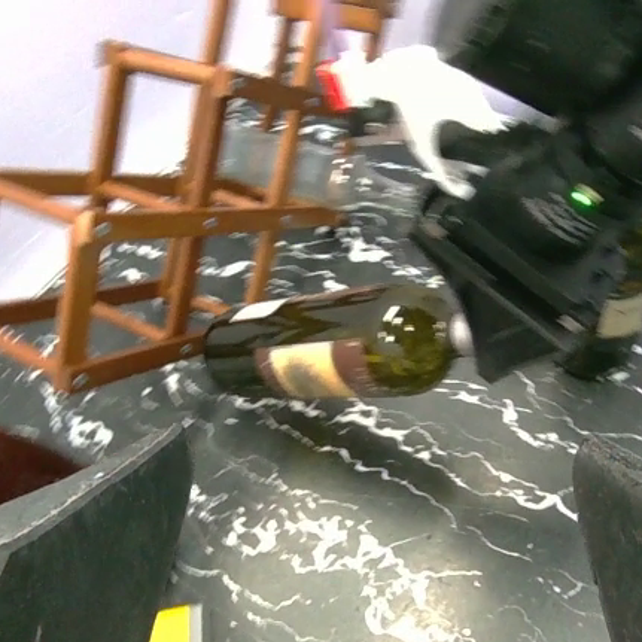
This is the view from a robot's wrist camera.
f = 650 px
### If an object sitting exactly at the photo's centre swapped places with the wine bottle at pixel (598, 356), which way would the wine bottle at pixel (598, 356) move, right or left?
Left

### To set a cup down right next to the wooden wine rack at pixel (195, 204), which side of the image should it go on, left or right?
Left

